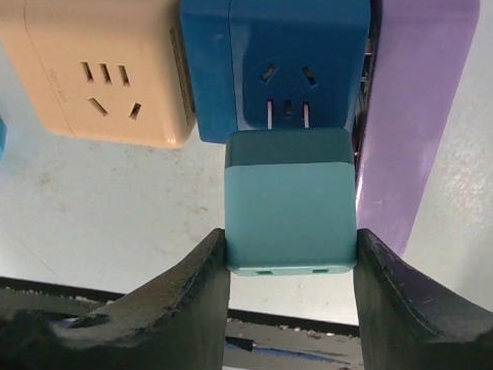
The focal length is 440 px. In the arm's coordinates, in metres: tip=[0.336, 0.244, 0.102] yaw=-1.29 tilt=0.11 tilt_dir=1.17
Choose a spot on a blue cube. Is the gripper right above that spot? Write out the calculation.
Blue cube: pixel (288, 167)
Spot straight below the gripper: (310, 75)
Gap right in the picture ≈ -0.001 m
Gap up in the picture ≈ 0.026 m (measured in the arm's xy plane; from this camera angle, the point appears below the landing spot)
Picture right, in the arm's axes = (cos(yaw), sin(yaw)) = (cos(-1.29), sin(-1.29)) = (0.277, -0.961)
Picture up, in the arm's axes = (-sin(yaw), cos(yaw)) = (0.961, 0.277)
Move = gap right · picture right + gap up · picture up = -0.001 · (0.277, -0.961) + 0.026 · (0.961, 0.277) = (0.025, 0.008) m
Target = tip + move = (0.336, 0.244) + (0.025, 0.008) = (0.361, 0.252) m
Length of the move = √(0.025² + 0.008²) = 0.026 m
Lined up (within 0.02 m)? 0.026 ≥ 0.02, so no
